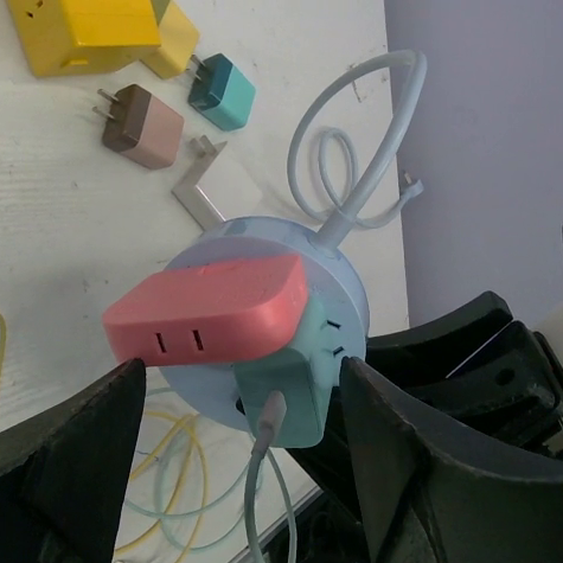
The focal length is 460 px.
- If a level laser beam moves upward across the image from its bottom, which of the pink plug at (231, 311) or the teal plug at (221, 95) does it cross first?
= the pink plug
- Is the claim 'the teal plug at (221, 95) is nearer the camera than the pink plug at (231, 311)' false?
= yes
